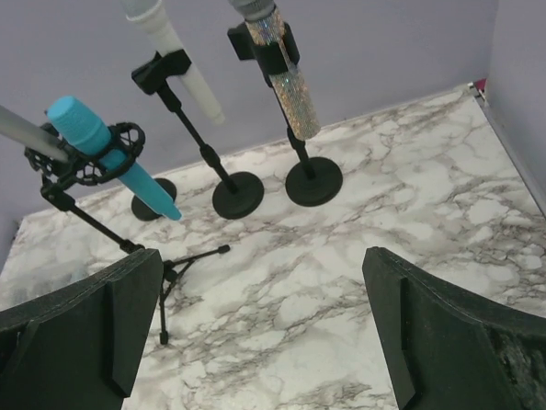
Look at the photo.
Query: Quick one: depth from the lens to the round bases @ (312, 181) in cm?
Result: 68
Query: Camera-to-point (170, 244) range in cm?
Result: 73
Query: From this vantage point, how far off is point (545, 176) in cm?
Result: 55
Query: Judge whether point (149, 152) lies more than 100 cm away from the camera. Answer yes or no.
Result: no
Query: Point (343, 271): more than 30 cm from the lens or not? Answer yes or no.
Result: yes
